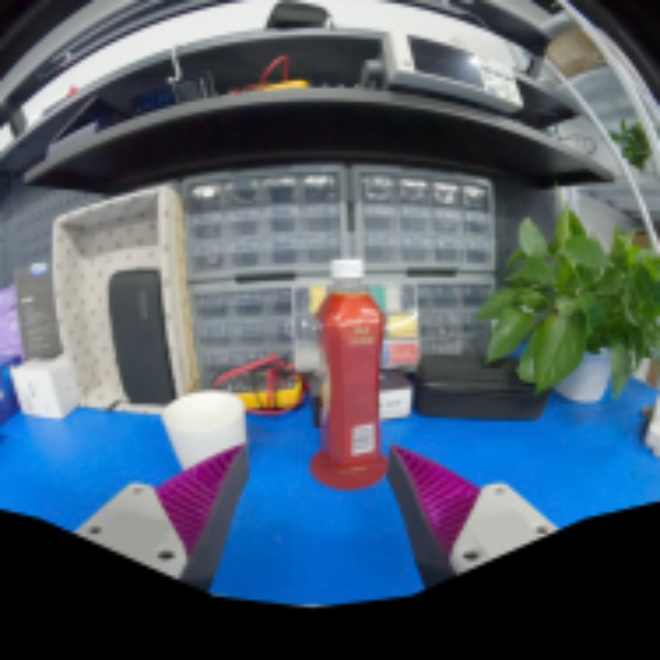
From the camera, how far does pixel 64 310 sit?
15.29 inches

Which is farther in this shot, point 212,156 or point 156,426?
point 212,156

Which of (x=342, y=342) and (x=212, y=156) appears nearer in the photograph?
(x=342, y=342)

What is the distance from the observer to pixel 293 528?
234mm

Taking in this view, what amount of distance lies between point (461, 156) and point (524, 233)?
0.273m

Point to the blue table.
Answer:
(570, 465)

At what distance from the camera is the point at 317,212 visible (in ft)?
1.548

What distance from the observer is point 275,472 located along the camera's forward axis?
1.046ft

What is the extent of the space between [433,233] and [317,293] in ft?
0.768

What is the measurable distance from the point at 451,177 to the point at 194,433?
1.805 feet

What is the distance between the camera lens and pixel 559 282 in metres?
0.343

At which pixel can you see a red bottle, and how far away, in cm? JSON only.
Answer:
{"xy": [349, 377], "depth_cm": 27.8}

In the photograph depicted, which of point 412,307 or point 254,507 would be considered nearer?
point 254,507

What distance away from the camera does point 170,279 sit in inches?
15.34

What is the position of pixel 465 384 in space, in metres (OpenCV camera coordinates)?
(0.185, 0.074, 0.385)

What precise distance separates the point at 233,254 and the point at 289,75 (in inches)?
17.74

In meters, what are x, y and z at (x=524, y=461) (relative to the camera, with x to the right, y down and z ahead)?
(0.239, 0.159, 0.289)

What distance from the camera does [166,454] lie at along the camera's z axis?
0.331m

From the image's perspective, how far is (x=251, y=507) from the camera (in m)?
0.260
